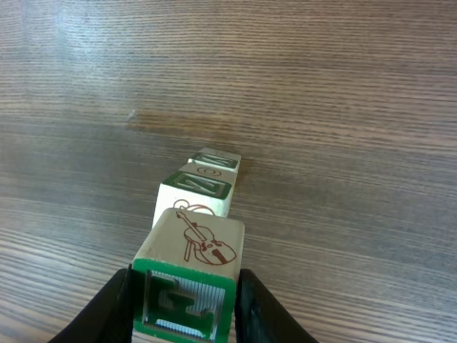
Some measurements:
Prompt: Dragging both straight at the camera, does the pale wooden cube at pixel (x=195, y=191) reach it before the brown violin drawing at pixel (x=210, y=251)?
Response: no

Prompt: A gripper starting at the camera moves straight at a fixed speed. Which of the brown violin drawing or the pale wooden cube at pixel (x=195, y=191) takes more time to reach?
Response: the pale wooden cube

